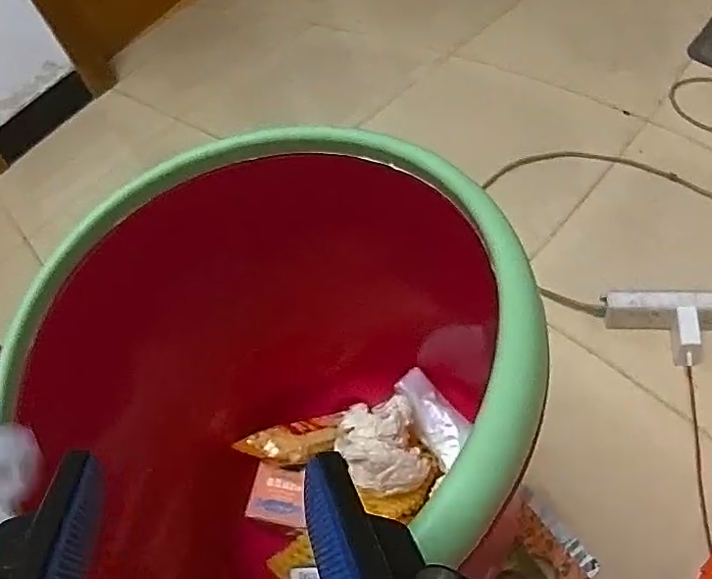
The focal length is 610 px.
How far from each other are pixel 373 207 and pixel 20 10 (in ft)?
5.568

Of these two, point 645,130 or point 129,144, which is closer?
point 645,130

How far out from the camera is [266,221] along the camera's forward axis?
12.52 inches

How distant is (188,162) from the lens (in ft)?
0.957

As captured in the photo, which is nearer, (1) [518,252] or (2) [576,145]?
(1) [518,252]

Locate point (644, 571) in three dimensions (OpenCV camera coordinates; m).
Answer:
(0.338, 0.297, 0.566)

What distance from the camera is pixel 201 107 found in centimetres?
148.0

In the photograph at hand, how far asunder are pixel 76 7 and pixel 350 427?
1.774 meters

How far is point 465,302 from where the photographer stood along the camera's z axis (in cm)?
29.9

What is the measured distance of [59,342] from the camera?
0.923ft

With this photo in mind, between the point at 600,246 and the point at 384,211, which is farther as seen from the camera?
the point at 600,246

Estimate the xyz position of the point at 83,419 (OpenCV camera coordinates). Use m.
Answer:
(-0.142, 0.069, 0.291)

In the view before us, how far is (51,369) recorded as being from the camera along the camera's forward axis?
0.904ft

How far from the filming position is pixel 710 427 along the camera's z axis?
2.122 ft

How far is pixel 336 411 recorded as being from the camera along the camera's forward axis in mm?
447

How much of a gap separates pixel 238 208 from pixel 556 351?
0.585 m

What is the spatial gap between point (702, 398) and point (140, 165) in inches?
50.20

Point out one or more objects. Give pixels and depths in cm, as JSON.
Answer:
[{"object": "green-rimmed red bin", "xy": [507, 268], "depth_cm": 19.2}]
